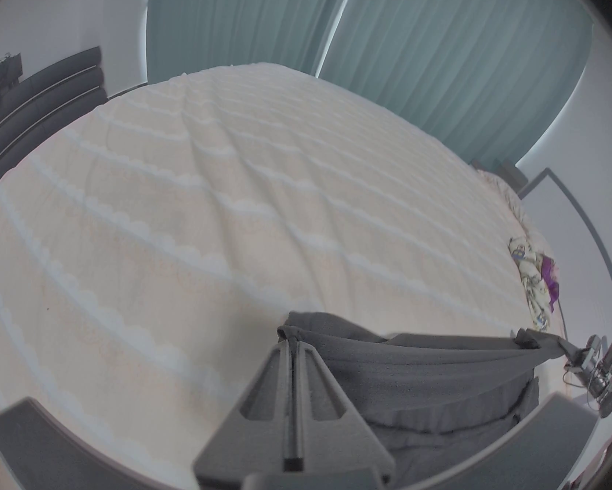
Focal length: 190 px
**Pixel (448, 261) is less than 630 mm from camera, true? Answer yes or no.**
yes

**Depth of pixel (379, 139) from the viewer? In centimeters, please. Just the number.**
47

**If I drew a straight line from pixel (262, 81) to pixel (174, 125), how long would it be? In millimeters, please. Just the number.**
461

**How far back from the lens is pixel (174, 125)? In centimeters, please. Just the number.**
23

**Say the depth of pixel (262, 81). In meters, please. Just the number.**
0.51

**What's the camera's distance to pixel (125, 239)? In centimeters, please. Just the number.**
13

